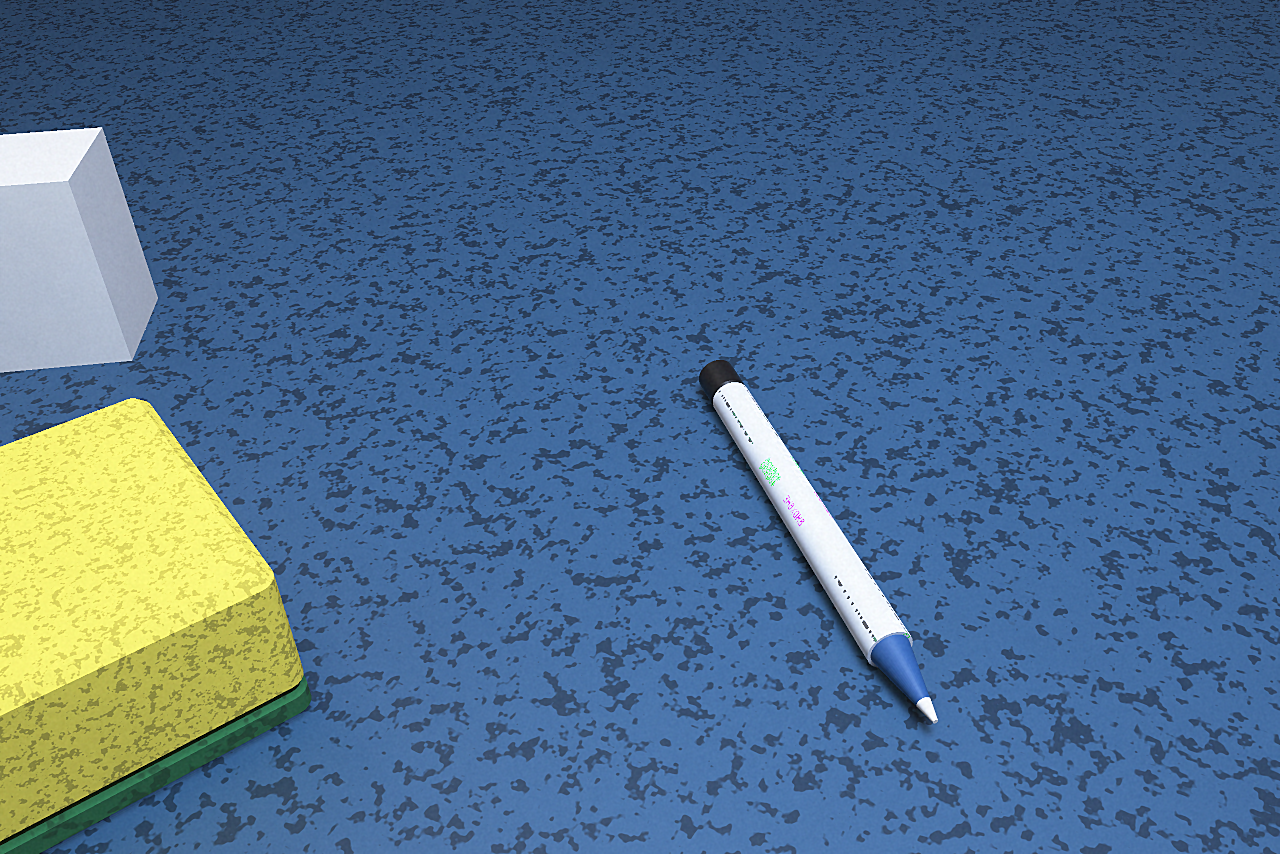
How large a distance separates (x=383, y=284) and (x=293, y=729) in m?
0.161

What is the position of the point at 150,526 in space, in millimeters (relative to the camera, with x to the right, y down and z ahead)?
(-86, 18, 202)

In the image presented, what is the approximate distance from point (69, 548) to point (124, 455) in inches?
1.01

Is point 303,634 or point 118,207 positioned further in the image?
point 118,207

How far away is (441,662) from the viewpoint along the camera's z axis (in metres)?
0.220

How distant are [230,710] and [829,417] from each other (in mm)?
151

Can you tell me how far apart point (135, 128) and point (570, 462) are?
27.4cm

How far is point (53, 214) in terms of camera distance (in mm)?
281

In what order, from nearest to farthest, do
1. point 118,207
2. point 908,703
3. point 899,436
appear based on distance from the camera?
point 908,703
point 899,436
point 118,207

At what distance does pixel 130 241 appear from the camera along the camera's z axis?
1.037 feet

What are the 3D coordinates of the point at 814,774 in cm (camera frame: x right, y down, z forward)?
(3.0, 6.0, 19.8)

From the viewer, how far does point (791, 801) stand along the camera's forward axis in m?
0.194

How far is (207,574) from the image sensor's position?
0.192 meters

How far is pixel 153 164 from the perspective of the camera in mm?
411

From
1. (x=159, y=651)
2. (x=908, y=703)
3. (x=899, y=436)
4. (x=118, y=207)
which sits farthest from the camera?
(x=118, y=207)

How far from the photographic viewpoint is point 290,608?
233mm

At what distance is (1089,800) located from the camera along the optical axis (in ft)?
0.630

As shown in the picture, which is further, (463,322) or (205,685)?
(463,322)

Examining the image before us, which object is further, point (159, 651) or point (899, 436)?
point (899, 436)

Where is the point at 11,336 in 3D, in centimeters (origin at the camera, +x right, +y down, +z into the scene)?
(-16.4, -2.4, 30.0)

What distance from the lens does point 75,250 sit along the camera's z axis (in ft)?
0.943

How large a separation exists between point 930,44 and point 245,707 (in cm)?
40.4

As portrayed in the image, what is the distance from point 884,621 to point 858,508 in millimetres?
43
